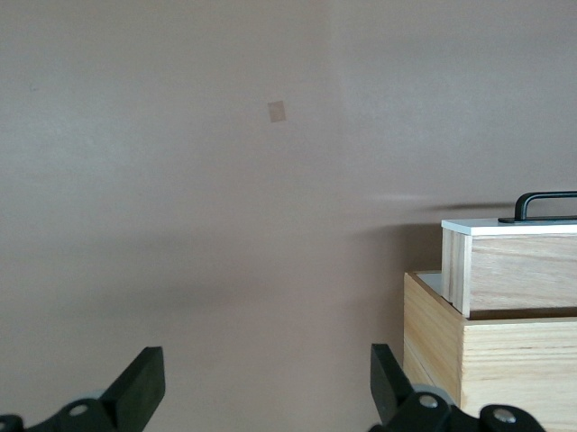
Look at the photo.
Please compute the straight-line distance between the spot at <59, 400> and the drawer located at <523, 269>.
0.764 m
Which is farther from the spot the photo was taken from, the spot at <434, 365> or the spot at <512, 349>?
the spot at <434, 365>
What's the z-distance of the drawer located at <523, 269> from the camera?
0.408 m
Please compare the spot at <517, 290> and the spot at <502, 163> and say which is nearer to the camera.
the spot at <517, 290>
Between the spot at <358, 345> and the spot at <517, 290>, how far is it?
0.276 m
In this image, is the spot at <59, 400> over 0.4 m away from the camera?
yes
